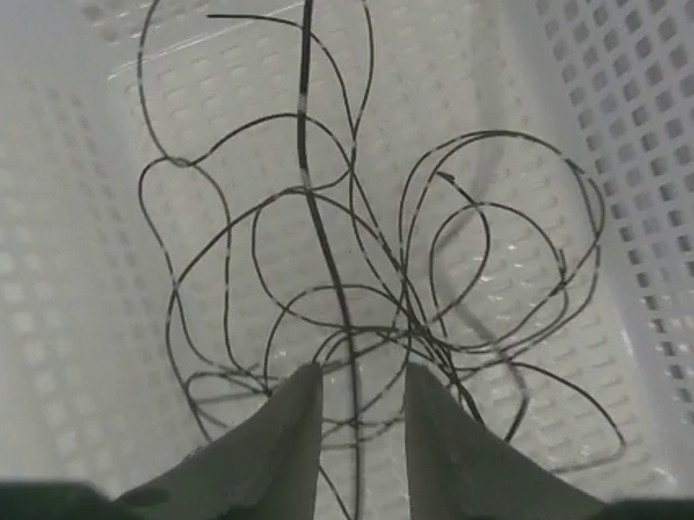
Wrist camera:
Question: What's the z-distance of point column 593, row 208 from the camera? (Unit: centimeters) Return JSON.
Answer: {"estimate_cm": 29.9}

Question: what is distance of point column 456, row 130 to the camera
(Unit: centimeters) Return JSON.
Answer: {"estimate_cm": 30.9}

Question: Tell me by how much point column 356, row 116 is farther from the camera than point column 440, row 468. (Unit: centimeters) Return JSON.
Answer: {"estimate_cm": 22.5}

